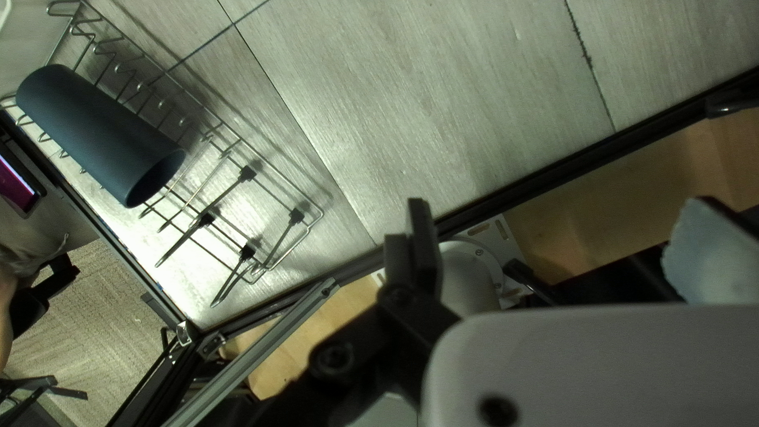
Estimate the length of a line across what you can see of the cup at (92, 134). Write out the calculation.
Real size ~ 7.2 cm
Opposite edges: (72, 157), (120, 104)
Apparent size = sqrt((120 - 72)**2 + (157 - 104)**2) = 72 px
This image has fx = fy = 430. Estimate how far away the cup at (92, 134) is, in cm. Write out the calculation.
Depth = focal length * real size / apparent size = 430 * 7.2 / 72 = 43.0 cm
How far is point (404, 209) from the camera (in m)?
0.532
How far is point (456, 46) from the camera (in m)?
0.448
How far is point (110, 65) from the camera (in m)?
0.486
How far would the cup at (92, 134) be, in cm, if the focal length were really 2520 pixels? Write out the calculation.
Depth = focal length * real size / apparent size = 2520 * 7.2 / 72 = 252.0 cm
